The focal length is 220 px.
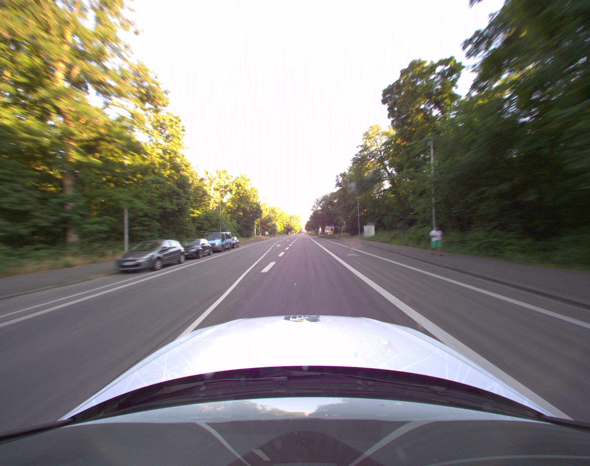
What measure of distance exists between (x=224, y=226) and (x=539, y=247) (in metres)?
37.3

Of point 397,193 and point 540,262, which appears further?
point 397,193

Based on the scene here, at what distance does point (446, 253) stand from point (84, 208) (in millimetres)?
22875

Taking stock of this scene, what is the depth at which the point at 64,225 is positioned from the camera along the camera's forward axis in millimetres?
15298

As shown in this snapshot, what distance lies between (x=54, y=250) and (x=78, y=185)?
455cm

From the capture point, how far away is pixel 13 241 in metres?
12.5

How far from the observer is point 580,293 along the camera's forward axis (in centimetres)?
498

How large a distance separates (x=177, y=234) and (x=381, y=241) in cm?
2667

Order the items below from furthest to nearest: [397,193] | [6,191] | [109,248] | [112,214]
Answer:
[397,193] > [112,214] > [109,248] > [6,191]

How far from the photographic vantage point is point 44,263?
10.5 metres

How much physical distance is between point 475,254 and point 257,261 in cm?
1201

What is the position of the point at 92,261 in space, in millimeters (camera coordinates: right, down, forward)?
(-12291, 1750, 13113)

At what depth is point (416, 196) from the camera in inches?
975

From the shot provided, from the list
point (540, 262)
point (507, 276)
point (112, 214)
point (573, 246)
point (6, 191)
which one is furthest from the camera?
point (112, 214)

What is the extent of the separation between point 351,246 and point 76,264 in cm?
2064

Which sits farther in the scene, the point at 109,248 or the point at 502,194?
the point at 109,248

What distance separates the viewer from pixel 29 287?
23.8ft

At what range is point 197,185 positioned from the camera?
34.7m

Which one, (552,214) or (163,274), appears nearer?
(163,274)

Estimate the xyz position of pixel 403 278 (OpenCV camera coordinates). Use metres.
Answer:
(3.40, 1.51, 7.19)

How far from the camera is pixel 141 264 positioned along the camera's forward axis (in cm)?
991

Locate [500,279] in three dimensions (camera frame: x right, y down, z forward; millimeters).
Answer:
(6066, 1427, 6649)

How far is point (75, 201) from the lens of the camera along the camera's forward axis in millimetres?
12682
